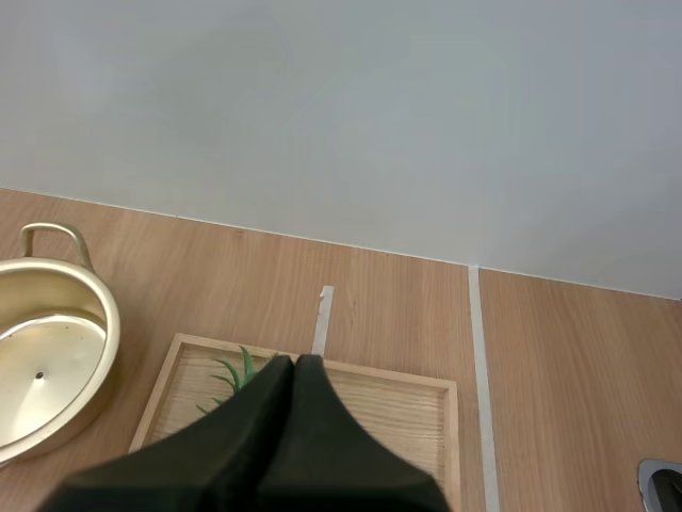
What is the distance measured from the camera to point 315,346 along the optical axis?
40.9 centimetres

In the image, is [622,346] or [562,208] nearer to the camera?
[562,208]

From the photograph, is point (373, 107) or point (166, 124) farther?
point (166, 124)

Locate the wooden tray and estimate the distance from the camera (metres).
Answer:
(426, 410), 0.376 metres

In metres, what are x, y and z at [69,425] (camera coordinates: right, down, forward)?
(-0.191, 0.115, 0.286)

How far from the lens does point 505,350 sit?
1.409ft

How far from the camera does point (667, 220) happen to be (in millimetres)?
388

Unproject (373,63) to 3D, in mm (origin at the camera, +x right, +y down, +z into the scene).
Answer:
(21, -140, 292)

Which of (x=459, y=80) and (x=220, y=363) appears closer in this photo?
(x=459, y=80)

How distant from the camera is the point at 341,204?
42.7 cm

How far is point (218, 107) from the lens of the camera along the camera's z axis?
34.3 centimetres

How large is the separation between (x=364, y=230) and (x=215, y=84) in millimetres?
213

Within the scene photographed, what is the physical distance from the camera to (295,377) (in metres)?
0.102

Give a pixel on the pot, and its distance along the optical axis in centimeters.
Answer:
(43, 364), 36.4 centimeters

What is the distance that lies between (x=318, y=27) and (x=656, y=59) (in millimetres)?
221

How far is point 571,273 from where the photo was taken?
0.477 m

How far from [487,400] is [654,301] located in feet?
0.871

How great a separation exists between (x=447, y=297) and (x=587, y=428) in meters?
0.182

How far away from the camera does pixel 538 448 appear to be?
1.233ft
